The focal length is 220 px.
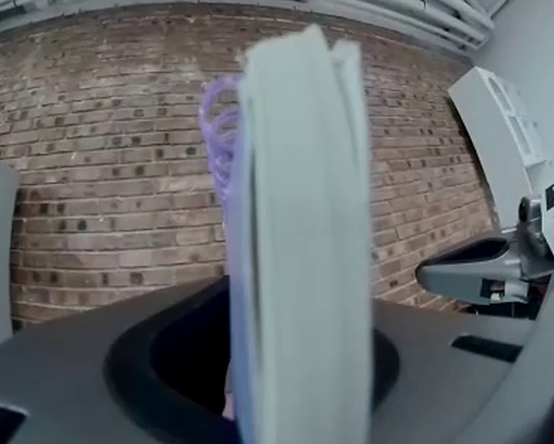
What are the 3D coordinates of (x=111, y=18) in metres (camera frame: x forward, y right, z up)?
(0.667, -0.855, 1.001)

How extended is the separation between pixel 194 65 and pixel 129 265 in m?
0.83

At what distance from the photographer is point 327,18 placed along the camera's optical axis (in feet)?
3.50

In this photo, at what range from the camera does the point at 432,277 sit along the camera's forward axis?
208 millimetres

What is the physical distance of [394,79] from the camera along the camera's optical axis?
1114 millimetres

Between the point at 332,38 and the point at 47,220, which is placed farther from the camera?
the point at 332,38

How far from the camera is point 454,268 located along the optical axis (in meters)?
0.18

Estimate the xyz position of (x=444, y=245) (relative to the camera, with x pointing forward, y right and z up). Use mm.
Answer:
(1000, 801, -149)

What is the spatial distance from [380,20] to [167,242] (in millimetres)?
1983

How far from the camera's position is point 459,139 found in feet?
3.94

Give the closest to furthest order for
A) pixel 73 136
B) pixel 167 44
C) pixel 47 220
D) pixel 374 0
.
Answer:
pixel 47 220, pixel 73 136, pixel 167 44, pixel 374 0

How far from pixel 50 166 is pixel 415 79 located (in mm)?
2000

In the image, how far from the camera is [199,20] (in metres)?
0.81

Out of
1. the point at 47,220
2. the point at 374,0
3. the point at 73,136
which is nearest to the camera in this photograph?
the point at 47,220

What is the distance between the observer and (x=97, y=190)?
617 millimetres

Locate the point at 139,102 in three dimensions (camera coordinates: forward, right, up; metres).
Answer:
(0.684, -0.528, 0.438)

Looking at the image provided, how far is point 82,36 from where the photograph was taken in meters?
0.62

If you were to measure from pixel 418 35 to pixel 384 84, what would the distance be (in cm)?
101.6

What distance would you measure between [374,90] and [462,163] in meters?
0.72

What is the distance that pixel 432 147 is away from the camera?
43.12 inches

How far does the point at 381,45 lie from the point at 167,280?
5.816ft

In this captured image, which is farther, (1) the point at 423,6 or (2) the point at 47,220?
(1) the point at 423,6

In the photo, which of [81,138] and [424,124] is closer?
[81,138]
